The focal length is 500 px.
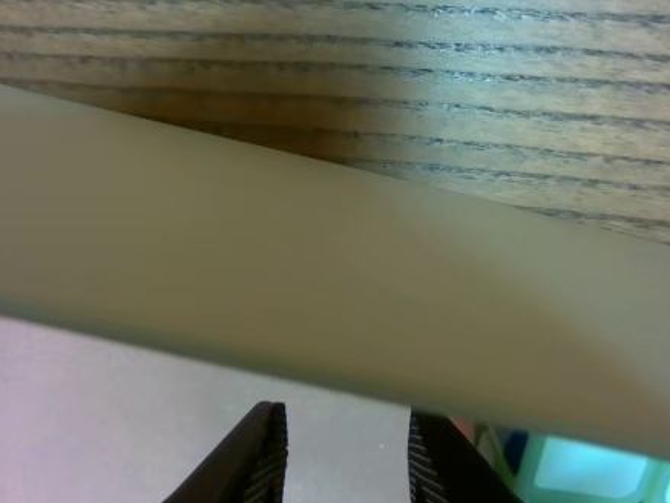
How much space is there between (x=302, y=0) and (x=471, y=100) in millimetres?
43

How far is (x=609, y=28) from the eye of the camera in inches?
4.21

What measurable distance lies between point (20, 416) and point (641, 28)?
0.614ft

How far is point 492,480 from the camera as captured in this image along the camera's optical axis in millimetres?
64

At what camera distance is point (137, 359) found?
135 mm

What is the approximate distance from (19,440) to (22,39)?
111mm

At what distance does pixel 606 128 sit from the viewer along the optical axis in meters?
0.11

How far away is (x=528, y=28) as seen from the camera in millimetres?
107

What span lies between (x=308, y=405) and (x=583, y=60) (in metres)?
0.11

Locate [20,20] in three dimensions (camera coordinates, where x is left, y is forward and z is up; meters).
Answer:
(0.071, 0.111, 0.052)

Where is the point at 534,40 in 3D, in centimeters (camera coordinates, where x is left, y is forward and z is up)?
(-4.4, 10.8, 4.6)

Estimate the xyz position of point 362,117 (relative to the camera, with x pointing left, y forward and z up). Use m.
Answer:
(-0.006, 0.114, 0.031)

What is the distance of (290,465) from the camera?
0.14 meters

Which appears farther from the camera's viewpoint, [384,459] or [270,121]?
[384,459]

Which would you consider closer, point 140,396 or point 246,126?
point 246,126

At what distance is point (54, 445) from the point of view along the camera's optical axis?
144mm

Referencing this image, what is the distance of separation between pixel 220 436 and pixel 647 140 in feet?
0.44

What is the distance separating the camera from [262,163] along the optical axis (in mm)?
106

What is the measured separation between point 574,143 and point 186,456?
0.13 m

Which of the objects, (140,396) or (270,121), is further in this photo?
(140,396)

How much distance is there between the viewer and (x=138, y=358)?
0.14m
